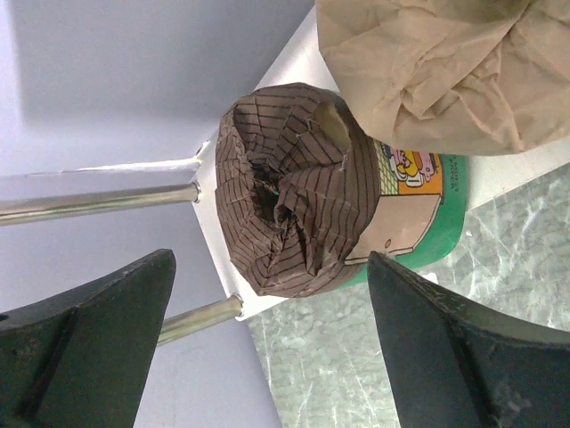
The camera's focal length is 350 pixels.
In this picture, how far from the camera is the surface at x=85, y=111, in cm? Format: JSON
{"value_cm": 39.9}

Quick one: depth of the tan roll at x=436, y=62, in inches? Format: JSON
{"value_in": 4.0}

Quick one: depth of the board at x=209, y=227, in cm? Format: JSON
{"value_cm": 46.2}

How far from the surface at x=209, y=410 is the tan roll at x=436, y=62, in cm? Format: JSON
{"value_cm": 51.9}

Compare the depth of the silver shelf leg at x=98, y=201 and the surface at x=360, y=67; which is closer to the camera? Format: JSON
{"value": "surface at x=360, y=67"}

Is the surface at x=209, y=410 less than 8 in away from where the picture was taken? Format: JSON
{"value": false}

